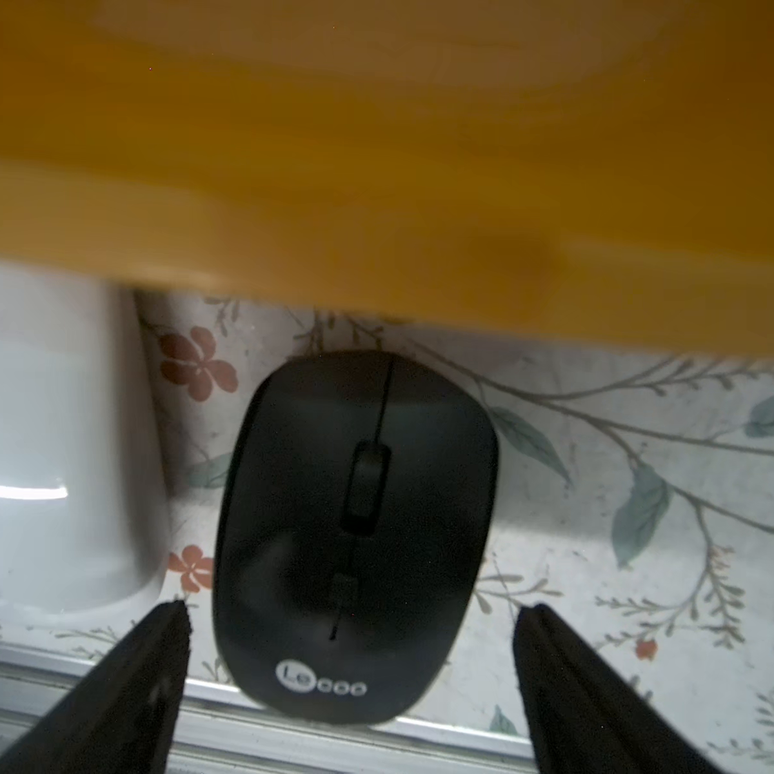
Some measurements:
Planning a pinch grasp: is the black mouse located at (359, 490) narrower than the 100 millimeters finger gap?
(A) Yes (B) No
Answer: A
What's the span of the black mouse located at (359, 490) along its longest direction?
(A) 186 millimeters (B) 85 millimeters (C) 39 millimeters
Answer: B
